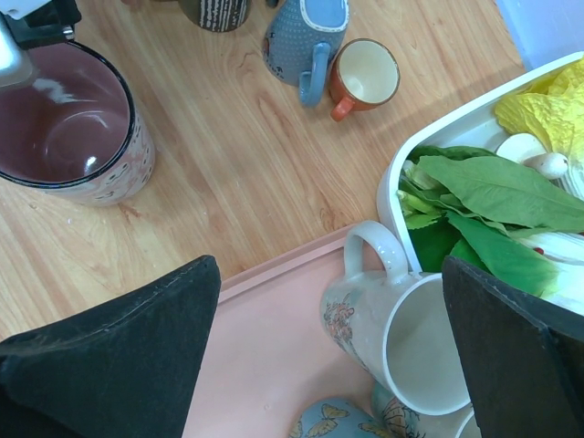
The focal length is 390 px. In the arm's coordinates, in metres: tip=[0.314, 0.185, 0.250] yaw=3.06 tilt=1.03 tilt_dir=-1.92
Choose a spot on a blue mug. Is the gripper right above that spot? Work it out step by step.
Blue mug: pixel (307, 27)
Spot straight below the gripper: (230, 259)
Offset right in the picture ≈ 0.045 m
Offset up in the picture ≈ 0.185 m
Picture right, in the arm's axes = (cos(yaw), sin(yaw)) = (cos(3.06), sin(3.06)) = (-0.997, 0.082)
Picture up, in the arm's axes = (-sin(yaw), cos(yaw)) = (-0.082, -0.997)
Move = offset right × picture right + offset up × picture up = 0.045 × (-0.997, 0.082) + 0.185 × (-0.082, -0.997) = (-0.060, -0.181) m
New position = tip + move = (0.314, 0.185) + (-0.060, -0.181) = (0.254, 0.004) m
Length of the move = √((-0.060)² + (-0.181)²) = 0.191 m
Lined up (within 0.02 m)? 0.191 ≥ 0.02, so no
